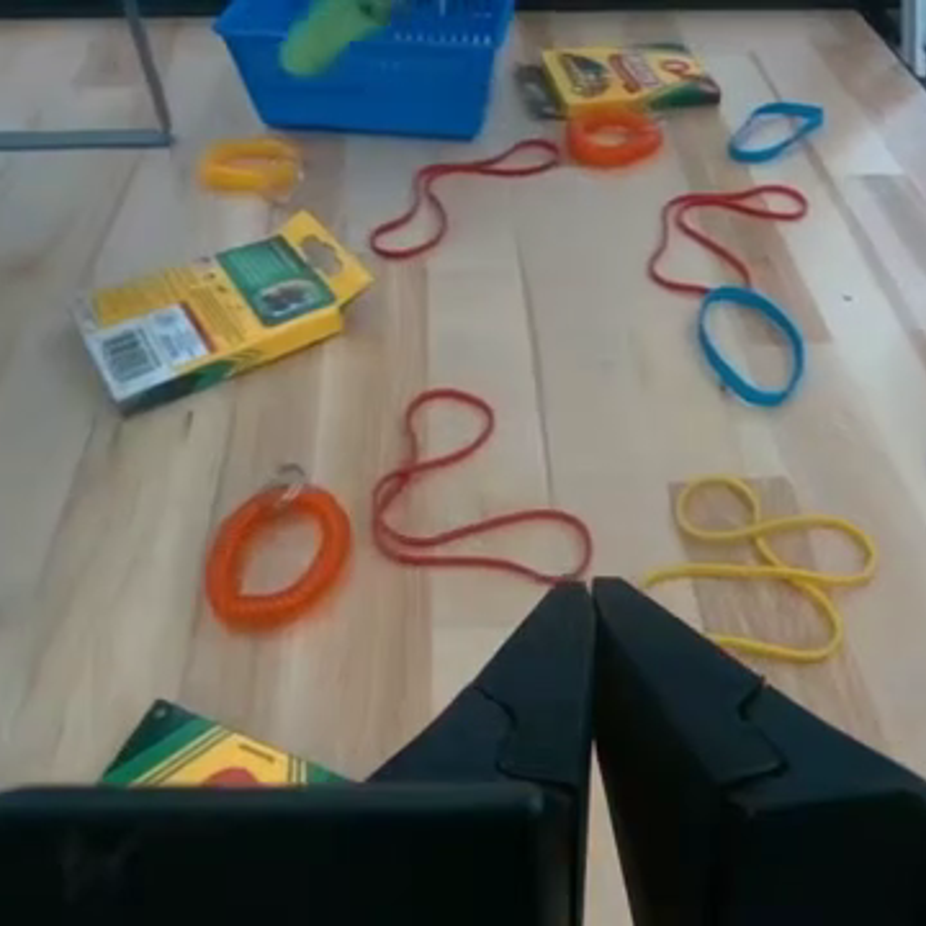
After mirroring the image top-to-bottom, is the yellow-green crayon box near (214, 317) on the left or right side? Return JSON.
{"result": "left"}
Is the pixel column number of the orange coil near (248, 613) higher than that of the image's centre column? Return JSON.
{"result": "no"}
